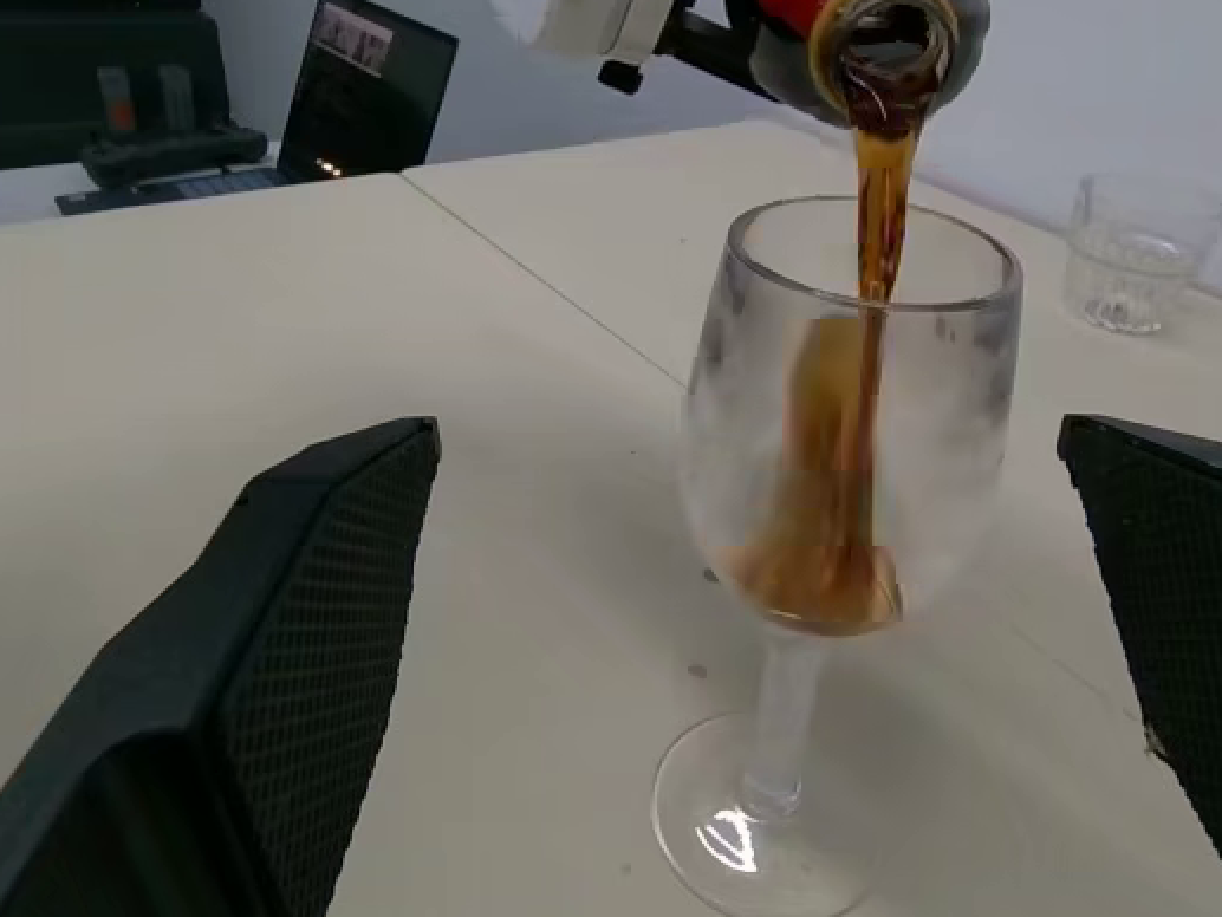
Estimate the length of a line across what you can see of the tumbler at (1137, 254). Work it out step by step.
Real size: about 7.6 cm
Edge pixels: (1068, 239), (1199, 269)
Apparent size = sqrt((1199 - 1068)^2 + (269 - 239)^2) = 134 px
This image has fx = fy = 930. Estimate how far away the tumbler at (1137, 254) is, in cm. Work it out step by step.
Depth = focal length * real size / apparent size = 930 * 7.6 / 134 = 52.7 cm
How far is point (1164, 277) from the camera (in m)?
0.54
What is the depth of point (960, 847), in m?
0.25
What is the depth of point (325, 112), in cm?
96.7
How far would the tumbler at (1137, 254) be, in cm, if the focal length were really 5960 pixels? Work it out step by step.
Depth = focal length * real size / apparent size = 5960 * 7.6 / 134 = 338.0 cm
